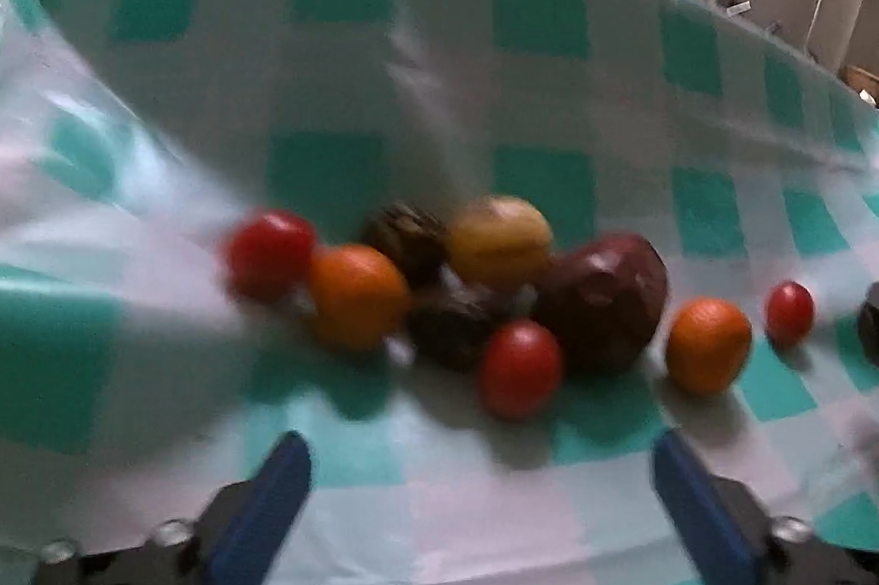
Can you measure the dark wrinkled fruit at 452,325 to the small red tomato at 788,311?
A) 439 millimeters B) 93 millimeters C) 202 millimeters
C
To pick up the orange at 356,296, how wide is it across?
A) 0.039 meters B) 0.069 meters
A
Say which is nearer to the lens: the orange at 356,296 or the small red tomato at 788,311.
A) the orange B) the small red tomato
A
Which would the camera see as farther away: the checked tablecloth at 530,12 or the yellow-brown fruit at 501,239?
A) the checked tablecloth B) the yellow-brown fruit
A
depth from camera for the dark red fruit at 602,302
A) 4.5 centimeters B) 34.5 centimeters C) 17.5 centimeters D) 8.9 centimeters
C
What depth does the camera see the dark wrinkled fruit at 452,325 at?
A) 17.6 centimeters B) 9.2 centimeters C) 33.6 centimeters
A
